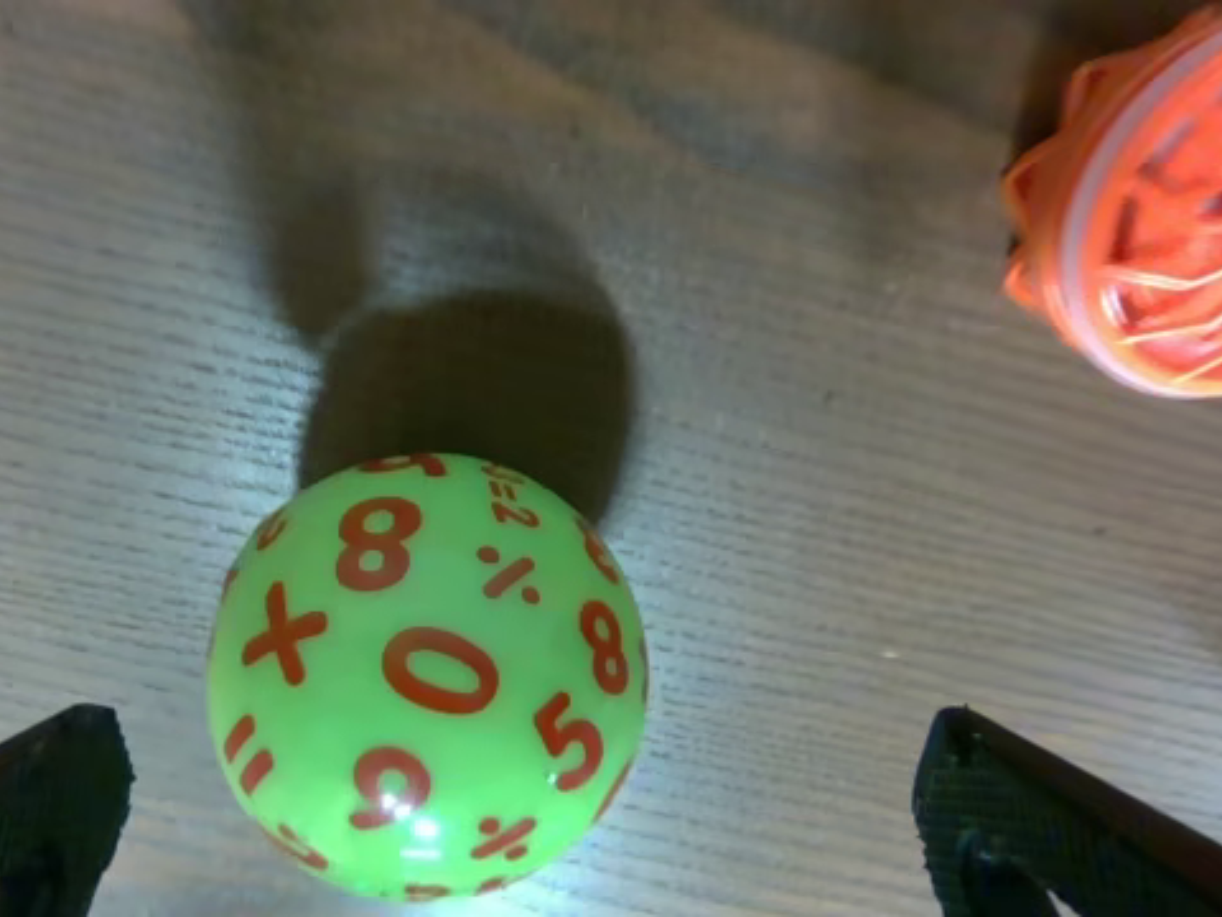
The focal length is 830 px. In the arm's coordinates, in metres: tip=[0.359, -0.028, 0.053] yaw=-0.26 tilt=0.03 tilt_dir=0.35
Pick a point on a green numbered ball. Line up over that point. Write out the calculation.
Green numbered ball: pixel (431, 658)
Where the gripper would land: (499, 735)
Error right in the image ≈ -0.008 m
Error up in the image ≈ 0.007 m
Image right, in the arm's axes = (cos(yaw), sin(yaw)) = (cos(-0.26), sin(-0.26)) = (0.966, -0.257)
Image up, in the arm's axes = (-sin(yaw), cos(yaw)) = (0.257, 0.966)
Move = error right × image right + error up × image up = -0.008 × (0.966, -0.257) + 0.007 × (0.257, 0.966) = (-0.006, 0.009) m
Target = tip + move = (0.359, -0.028) + (-0.006, 0.009) = (0.353, -0.019) m
Length of the move = √((-0.006)² + 0.009²) = 0.011 m
Already lined up (within 0.02 m)? 0.011 < 0.02, so yes
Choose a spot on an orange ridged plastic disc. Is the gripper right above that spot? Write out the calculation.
Orange ridged plastic disc: pixel (1159, 199)
Where the gripper would land: (499, 735)
Error right in the image ≈ 0.085 m
Error up in the image ≈ 0.057 m
Image right, in the arm's axes = (cos(yaw), sin(yaw)) = (cos(-0.26), sin(-0.26)) = (0.966, -0.257)
Image up, in the arm's axes = (-sin(yaw), cos(yaw)) = (0.257, 0.966)
Move = error right × image right + error up × image up = 0.085 × (0.966, -0.257) + 0.057 × (0.257, 0.966) = (0.097, 0.033) m
Target = tip + move = (0.359, -0.028) + (0.097, 0.033) = (0.456, 0.005) m
Length of the move = √(0.097² + 0.033²) = 0.102 m
Lined up (within 0.02 m)? 0.102 ≥ 0.02, so no
